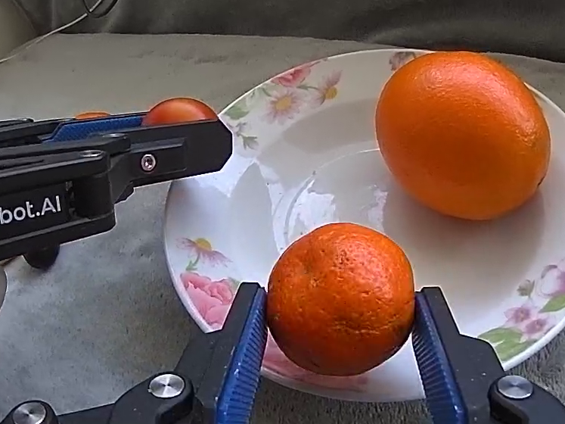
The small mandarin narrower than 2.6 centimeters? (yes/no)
no
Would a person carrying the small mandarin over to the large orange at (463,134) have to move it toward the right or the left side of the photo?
right
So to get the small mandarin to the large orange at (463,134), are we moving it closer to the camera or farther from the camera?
farther
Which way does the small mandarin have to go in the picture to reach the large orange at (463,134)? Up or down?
up
